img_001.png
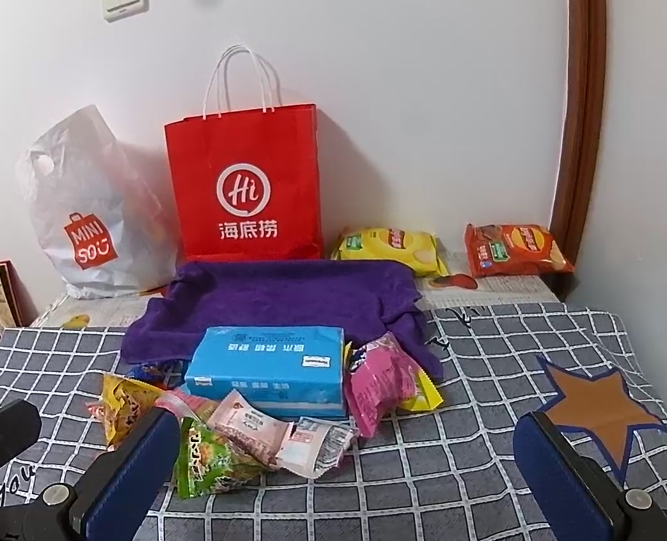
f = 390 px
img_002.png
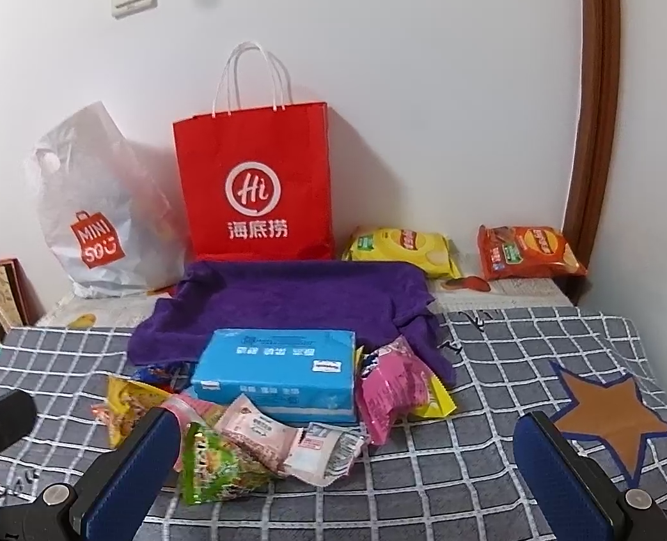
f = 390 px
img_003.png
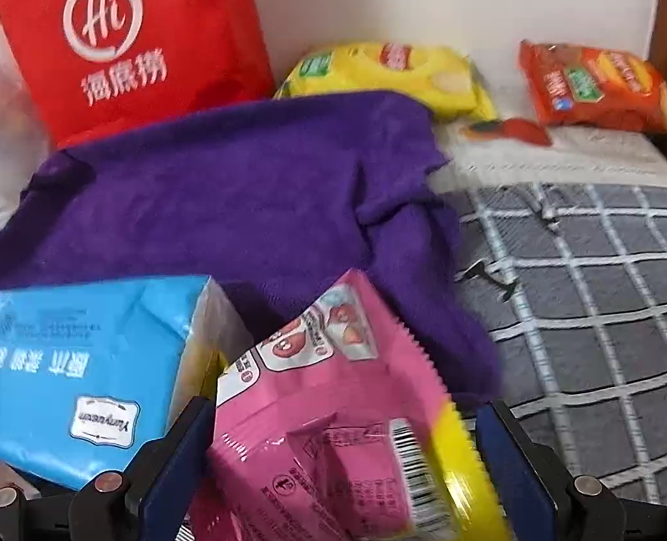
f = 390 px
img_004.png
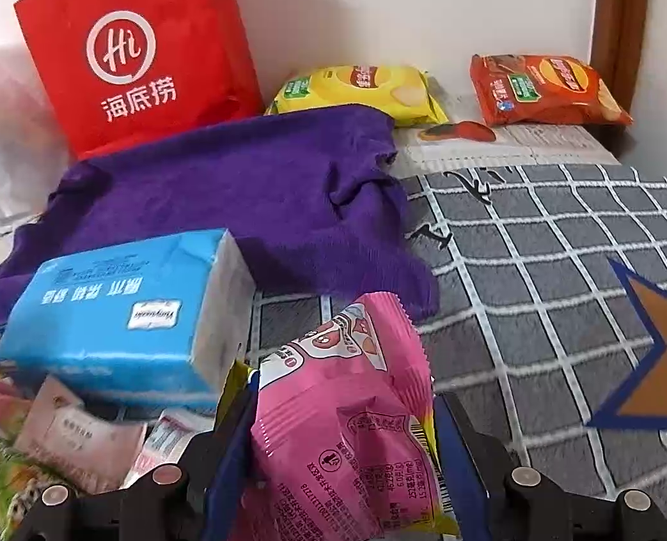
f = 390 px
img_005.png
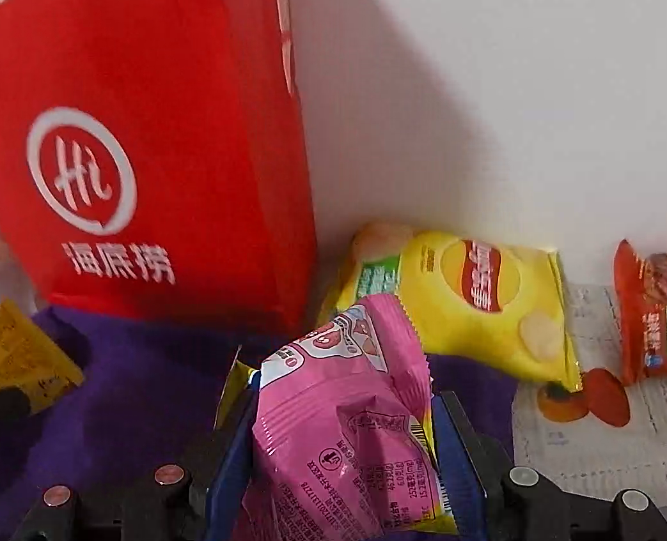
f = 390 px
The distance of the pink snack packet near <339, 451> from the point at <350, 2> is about 23.7 cm.
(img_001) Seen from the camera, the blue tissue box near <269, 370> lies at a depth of 35.9 cm.
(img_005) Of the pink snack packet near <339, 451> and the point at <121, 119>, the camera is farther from the point at <121, 119>.
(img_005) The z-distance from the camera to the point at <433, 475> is 9.5 cm.
